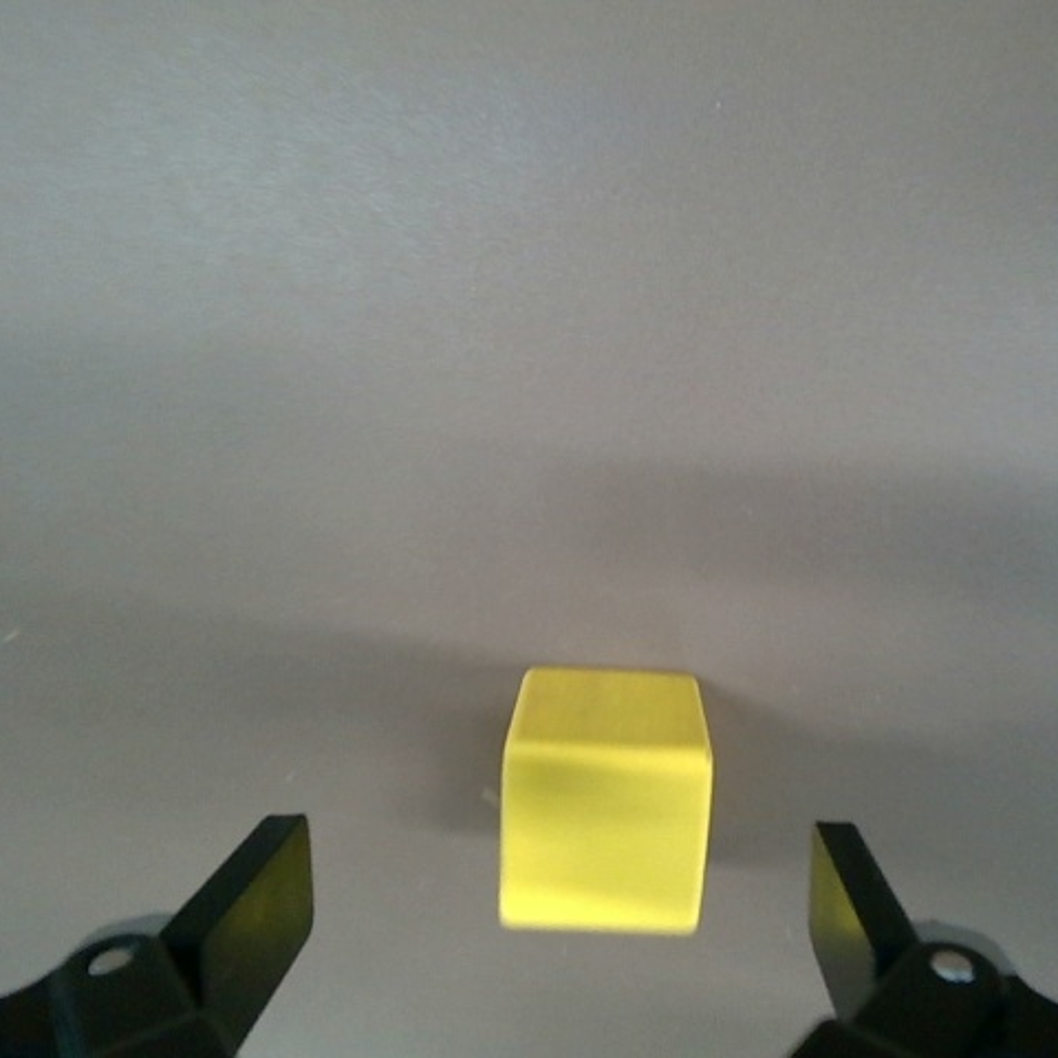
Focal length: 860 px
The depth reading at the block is 196 mm.
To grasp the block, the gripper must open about 49 mm.
